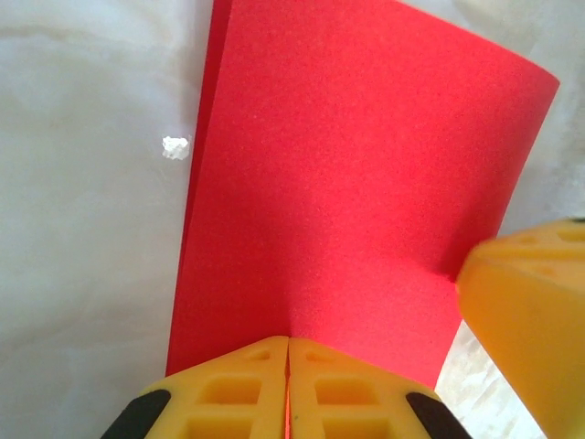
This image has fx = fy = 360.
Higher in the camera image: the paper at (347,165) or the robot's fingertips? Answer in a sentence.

In the camera image, the paper at (347,165) appears higher than the robot's fingertips.

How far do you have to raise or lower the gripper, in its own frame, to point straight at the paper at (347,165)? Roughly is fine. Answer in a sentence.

Measured in the wrist cam image, the paper's vertical distance from the end effector's aim line is 0.05 metres up.

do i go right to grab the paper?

Yes.

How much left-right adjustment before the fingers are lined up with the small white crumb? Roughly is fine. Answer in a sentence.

Compared with the fingertips, the small white crumb sits off to the side by 0.02 metres to the left.

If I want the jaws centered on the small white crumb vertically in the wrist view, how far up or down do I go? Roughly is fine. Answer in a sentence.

Viewed through the wrist-mounted camera, the small white crumb is displaced vertically from the gripper's boresight by 0.06 metres up.

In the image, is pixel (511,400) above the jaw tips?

No.

